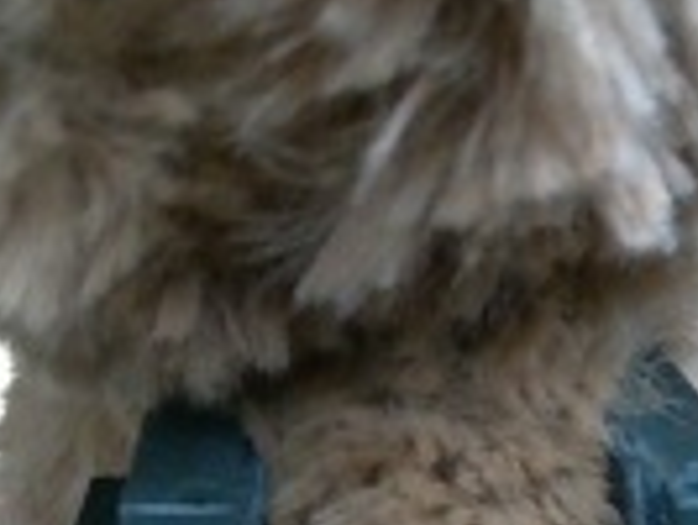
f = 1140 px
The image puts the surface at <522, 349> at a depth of 0.08 metres.
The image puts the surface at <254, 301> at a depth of 0.08 metres.
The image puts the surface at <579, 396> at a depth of 0.08 metres.
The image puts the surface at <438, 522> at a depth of 0.08 metres.
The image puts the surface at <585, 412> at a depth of 0.08 metres.
